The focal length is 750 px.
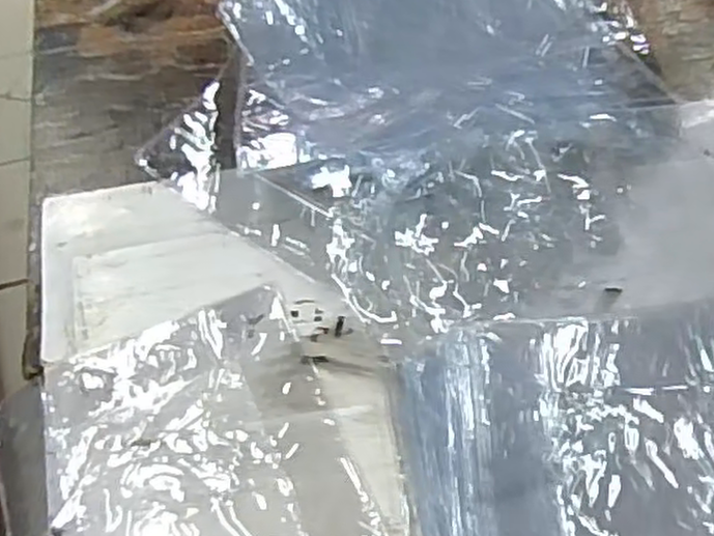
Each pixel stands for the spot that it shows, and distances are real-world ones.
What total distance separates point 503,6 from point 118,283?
0.411 m

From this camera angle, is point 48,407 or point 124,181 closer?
point 48,407

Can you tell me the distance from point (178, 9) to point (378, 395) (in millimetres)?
449

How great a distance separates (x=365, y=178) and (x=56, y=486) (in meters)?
0.323

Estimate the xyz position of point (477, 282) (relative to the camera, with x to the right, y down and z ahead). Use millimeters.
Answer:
(94, 14, 576)

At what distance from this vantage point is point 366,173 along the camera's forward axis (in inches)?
23.50

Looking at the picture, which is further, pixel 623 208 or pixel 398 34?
pixel 398 34

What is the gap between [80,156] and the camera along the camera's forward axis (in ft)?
2.346

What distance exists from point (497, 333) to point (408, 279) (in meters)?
0.094

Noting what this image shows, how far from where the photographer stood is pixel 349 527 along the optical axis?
0.513 metres

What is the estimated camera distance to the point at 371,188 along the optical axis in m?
0.595

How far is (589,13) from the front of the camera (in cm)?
71.3

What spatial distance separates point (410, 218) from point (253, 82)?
20.5cm

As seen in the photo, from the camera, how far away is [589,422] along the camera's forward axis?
0.508 m

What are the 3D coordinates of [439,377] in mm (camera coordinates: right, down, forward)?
(61, 81, 531)

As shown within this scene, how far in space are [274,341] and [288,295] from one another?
41 mm

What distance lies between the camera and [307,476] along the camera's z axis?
535mm

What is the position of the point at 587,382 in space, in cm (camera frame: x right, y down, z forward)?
(16.5, 8.3, 51.7)

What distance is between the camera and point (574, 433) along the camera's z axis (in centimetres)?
50.4

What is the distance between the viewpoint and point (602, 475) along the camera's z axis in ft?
1.612
